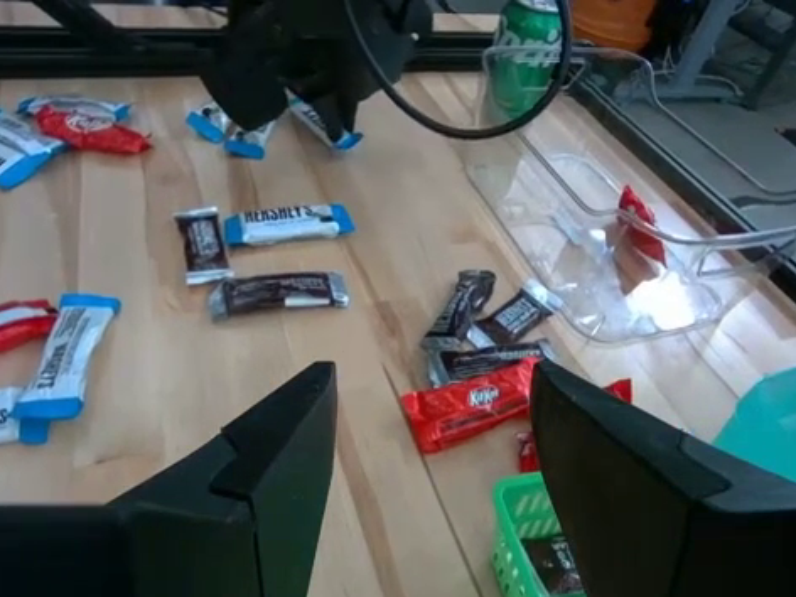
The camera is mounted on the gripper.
(1) Suppose the green basket seen at (523, 503) moved straight down the image without any sideways drift. Would it end up in the right half of the frame?
1. no
2. yes
Solution: 2.
(2) Right or left: which direction should I push the green basket seen at (523, 503) to close its gap with the photo's centre line?
1. right
2. left
Solution: 2.
